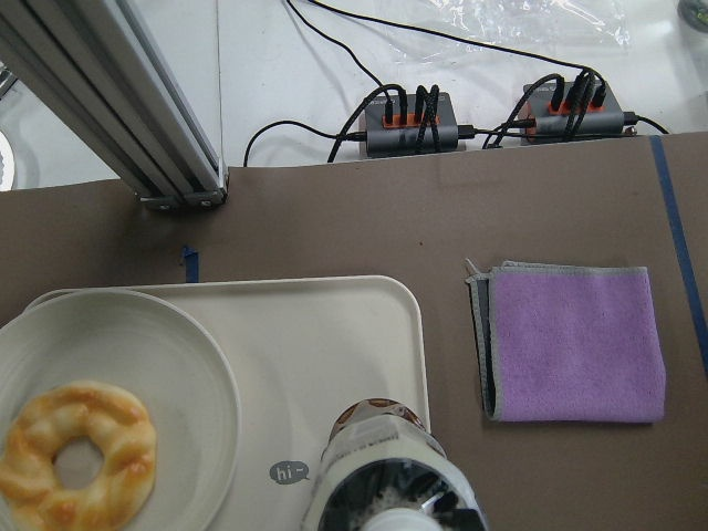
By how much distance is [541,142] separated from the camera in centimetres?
54.3

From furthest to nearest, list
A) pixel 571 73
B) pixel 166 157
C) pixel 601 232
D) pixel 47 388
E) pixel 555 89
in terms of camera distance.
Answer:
pixel 571 73, pixel 555 89, pixel 601 232, pixel 47 388, pixel 166 157

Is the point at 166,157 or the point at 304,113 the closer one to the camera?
the point at 166,157

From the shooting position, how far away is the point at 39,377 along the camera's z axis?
37.2 cm

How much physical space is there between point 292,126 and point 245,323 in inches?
10.07

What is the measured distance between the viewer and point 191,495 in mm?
362

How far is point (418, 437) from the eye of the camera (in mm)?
211

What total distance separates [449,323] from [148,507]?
257 mm

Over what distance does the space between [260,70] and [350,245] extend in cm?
27.7

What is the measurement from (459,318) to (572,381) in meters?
0.09

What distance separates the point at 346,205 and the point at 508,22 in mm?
341

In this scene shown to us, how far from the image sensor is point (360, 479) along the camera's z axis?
183 mm

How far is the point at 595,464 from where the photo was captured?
1.253ft

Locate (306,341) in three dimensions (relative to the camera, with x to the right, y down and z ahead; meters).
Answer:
(-0.038, 0.060, 0.397)

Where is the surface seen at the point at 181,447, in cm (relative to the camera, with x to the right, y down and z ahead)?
(-12.6, 13.3, 37.1)

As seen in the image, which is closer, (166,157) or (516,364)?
(166,157)

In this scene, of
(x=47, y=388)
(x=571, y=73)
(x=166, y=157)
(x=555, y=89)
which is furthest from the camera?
(x=571, y=73)

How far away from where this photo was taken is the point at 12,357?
365 mm

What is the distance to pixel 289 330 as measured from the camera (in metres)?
0.40

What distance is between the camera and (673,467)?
1.254ft

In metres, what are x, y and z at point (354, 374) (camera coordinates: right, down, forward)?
(-0.001, 0.085, 0.392)

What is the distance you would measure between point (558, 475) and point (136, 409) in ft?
1.01

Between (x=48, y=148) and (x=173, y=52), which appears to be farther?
(x=173, y=52)
